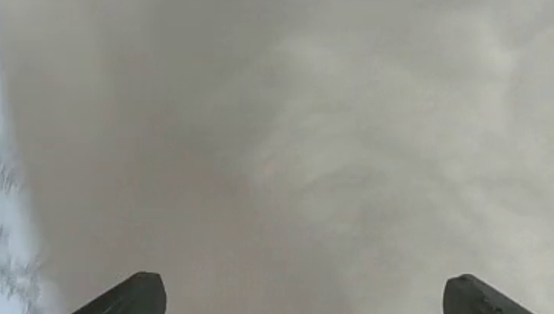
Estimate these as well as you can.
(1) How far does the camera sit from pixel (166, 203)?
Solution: The camera is 25.0 cm from pixel (166, 203).
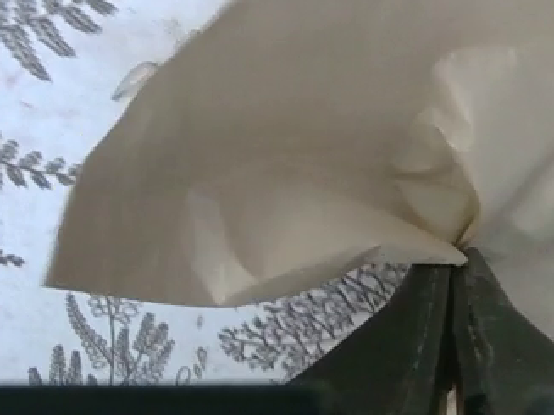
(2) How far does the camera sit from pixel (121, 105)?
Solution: The camera is 14.1 cm from pixel (121, 105).
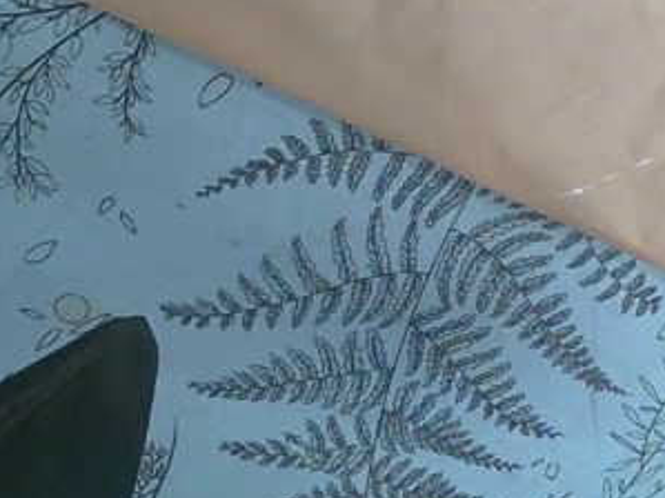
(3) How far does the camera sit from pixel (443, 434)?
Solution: The camera is 21.9 cm from pixel (443, 434).
